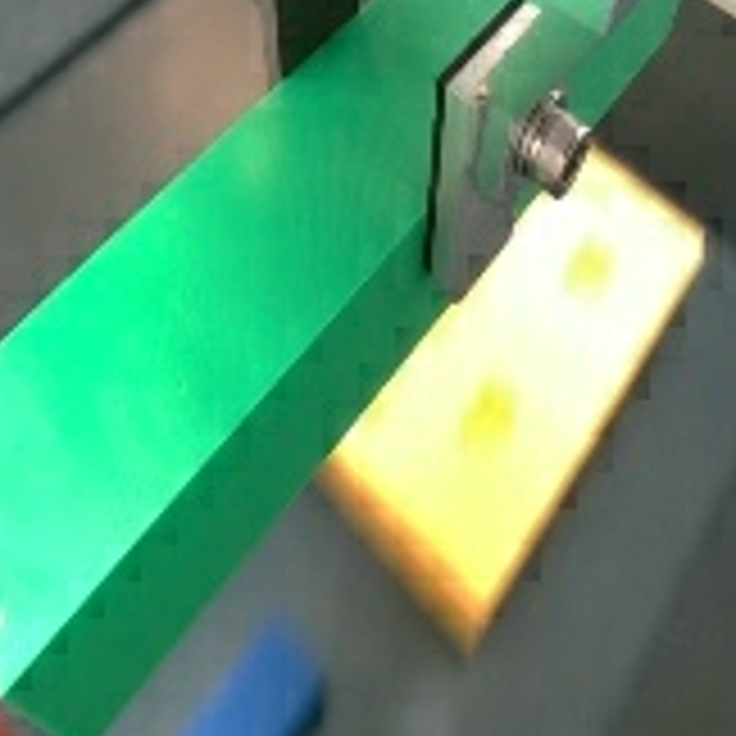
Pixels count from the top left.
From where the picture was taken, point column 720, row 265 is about 19.7 inches away.
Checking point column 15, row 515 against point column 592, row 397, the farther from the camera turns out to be point column 592, row 397.
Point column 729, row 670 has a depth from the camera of 14.2 inches.
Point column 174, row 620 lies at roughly 5.1 inches from the camera.
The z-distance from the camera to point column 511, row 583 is 16.0 inches.
